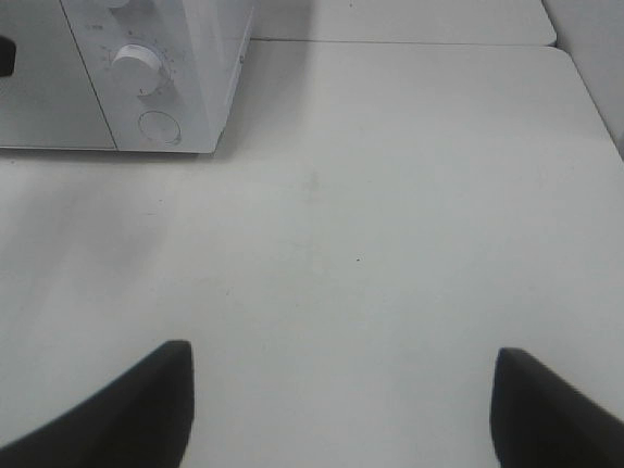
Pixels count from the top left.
lateral gap from the gripper to the round button located at (138, 71):
left: 15.7 cm
gripper advance to level with the microwave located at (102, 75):
37.3 cm
end effector to the round button located at (138, 71) axial:
35.1 cm
the microwave alignment move from the gripper's centerline:
left: 19.4 cm / up: 3.9 cm
vertical error from the tool axis to the round button located at (138, 71), wrist view:
up: 4.4 cm
